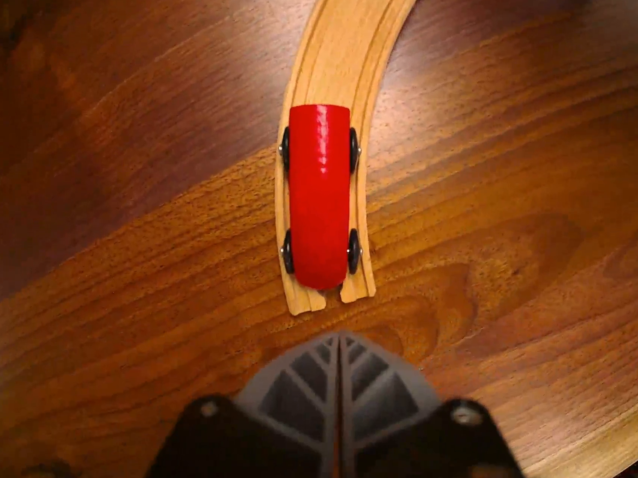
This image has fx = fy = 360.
[request] the train how wide
[reply] 2.4 cm
[request] Using depth, how far is the train @ [320, 199] from the track @ [343, 42]?
[reply] 7.5 cm
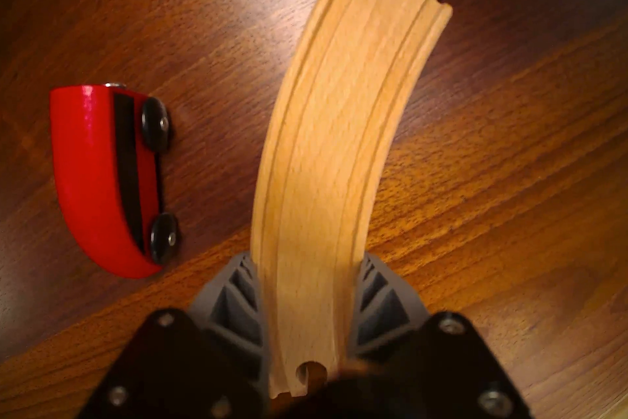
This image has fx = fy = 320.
[request] the red train how wide
[reply] 3.6 cm
